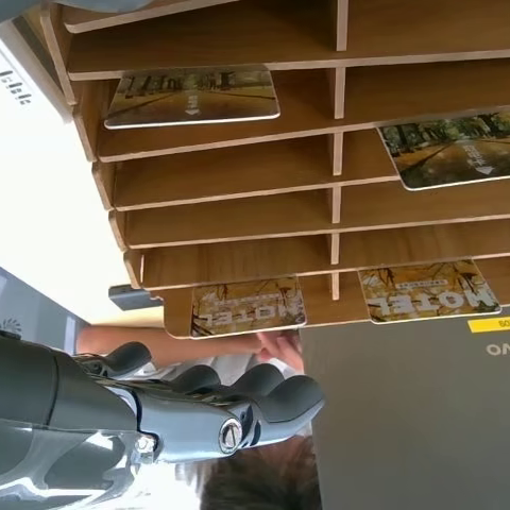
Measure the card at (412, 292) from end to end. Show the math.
True size ≈ 5.4 cm
Edges: (364, 296), (489, 286)
Size in pixels = √((489 − 364)² + (296 − 286)²) = 125 px
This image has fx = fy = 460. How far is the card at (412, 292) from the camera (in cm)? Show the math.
Depth = focal length × true size ÷ size in pixels = 460 × 5.4 ÷ 125 = 19.9 cm
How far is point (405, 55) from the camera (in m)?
0.16
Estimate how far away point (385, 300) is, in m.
0.21
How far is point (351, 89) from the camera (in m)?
0.18
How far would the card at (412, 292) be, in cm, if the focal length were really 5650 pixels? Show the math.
Depth = focal length × true size ÷ size in pixels = 5650 × 5.4 ÷ 125 = 244.1 cm
